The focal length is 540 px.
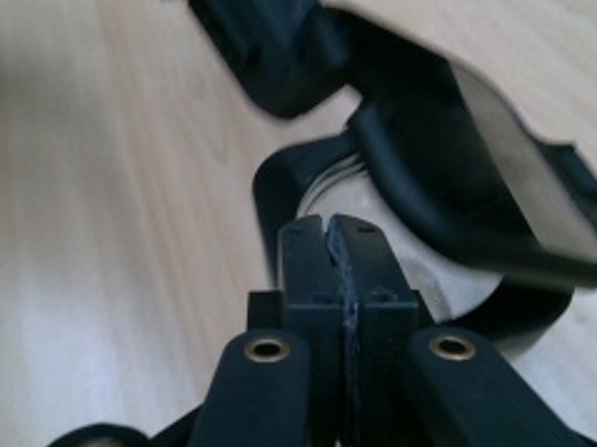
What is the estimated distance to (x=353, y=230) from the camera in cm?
10.6

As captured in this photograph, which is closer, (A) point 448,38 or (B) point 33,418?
(B) point 33,418

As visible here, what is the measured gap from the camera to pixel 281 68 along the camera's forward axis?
4.96 inches

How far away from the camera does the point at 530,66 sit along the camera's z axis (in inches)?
12.04

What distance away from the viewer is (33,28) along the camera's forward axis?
338mm

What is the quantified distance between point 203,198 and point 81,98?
4.12 inches

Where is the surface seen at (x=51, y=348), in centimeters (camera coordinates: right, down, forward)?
(-10.1, 5.1, 21.8)

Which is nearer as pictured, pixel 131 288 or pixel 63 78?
pixel 131 288

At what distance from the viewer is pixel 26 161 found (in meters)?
0.276

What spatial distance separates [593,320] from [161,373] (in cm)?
17.2

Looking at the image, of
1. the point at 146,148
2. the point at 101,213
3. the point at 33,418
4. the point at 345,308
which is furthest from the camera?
the point at 146,148

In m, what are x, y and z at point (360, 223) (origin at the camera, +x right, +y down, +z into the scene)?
(0.013, 0.000, 0.113)

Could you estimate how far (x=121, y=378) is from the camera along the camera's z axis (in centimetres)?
21.0

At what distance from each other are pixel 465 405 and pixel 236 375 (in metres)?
0.027

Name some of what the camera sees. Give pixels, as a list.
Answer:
- raised lid [488,173]
- collar [286,181]

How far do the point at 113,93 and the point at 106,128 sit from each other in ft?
0.088

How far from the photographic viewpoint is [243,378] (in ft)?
0.215

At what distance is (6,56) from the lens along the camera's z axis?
1.060 feet
